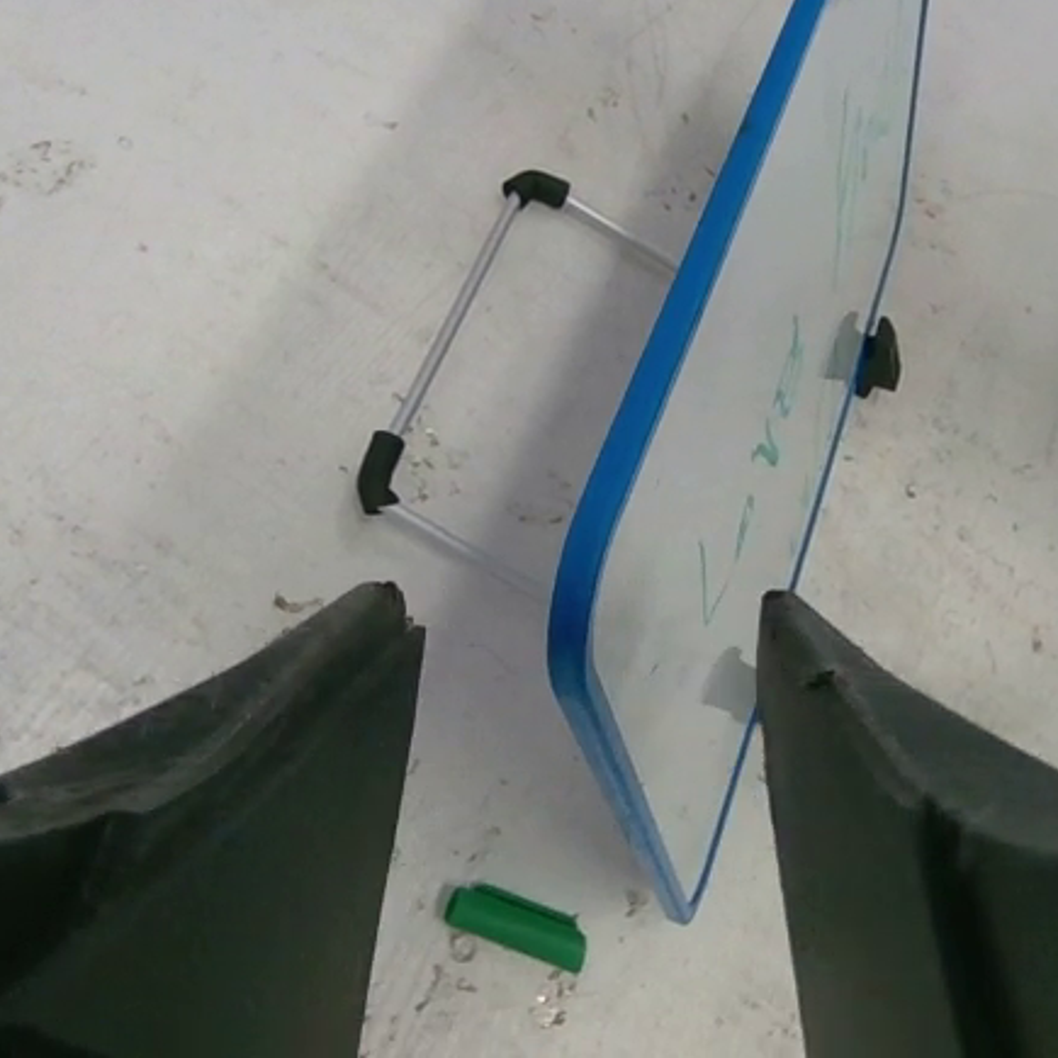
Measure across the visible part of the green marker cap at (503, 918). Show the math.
Real span: about 4.3 cm
Opposite edges: (448, 897), (585, 949)
Span in the image = sqrt((585 - 448)^2 + (949 - 897)^2) = 147 px
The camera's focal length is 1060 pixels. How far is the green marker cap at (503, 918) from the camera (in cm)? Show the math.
Distance from the camera = focal length * real span / span in the image = 1060 * 4.3 / 147 = 31.0 cm
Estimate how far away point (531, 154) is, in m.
0.409
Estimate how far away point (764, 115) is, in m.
0.184
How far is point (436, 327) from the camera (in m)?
0.364
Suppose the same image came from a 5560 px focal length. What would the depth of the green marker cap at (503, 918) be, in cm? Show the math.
Distance from the camera = focal length * real span / span in the image = 5560 * 4.3 / 147 = 162.6 cm
